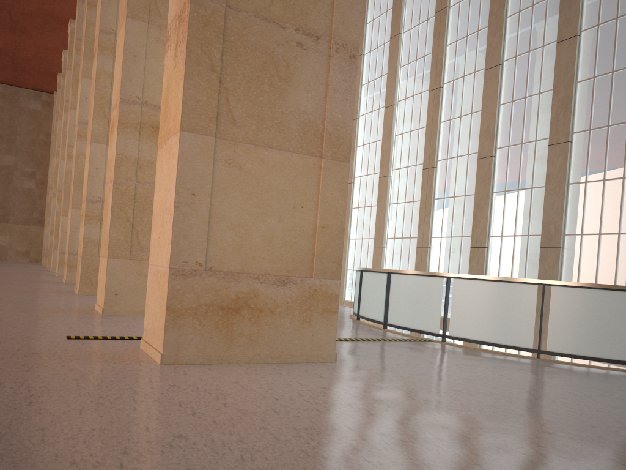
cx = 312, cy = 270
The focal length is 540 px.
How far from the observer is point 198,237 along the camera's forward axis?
27.3 ft

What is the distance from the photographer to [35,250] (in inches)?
2175

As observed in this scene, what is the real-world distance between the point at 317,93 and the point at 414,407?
216 inches

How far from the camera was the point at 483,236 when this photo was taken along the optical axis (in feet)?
68.2

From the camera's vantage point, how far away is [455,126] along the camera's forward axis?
22.8 m

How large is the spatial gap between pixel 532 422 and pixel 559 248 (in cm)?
1294

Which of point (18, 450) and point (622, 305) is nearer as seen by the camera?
point (18, 450)

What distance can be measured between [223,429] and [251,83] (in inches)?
223

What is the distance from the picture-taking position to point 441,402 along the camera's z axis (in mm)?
7054

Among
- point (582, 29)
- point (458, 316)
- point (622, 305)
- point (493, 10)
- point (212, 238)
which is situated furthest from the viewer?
point (493, 10)

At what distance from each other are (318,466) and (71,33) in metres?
40.8

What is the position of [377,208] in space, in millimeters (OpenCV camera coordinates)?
(3240, -3118, 27178)

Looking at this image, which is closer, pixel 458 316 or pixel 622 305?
pixel 622 305

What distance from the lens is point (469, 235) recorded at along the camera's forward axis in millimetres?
21679

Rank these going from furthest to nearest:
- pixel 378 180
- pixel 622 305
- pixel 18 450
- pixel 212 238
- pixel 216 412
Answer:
pixel 378 180 → pixel 622 305 → pixel 212 238 → pixel 216 412 → pixel 18 450

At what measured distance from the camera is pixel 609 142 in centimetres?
1672

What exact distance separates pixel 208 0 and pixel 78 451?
679cm

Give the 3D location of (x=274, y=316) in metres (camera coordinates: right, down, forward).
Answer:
(-0.64, 0.76, 8.97)

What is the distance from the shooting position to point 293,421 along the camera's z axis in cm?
568

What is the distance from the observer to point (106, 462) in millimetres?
4167

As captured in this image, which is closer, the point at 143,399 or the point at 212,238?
the point at 143,399

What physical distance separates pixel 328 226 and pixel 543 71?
1392 centimetres

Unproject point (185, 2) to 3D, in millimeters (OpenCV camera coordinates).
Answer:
(-1965, -4123, 8339)
